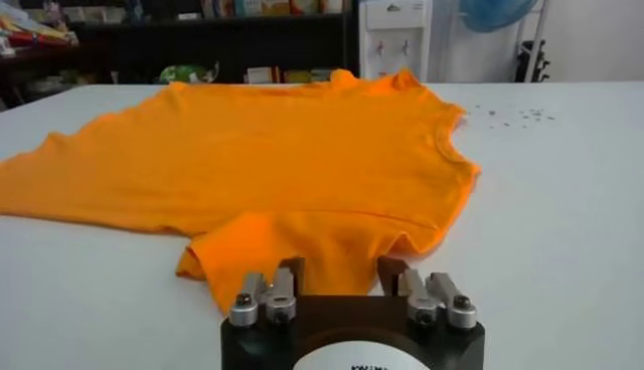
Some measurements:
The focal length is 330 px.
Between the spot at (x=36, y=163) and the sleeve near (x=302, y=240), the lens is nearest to the sleeve near (x=302, y=240).
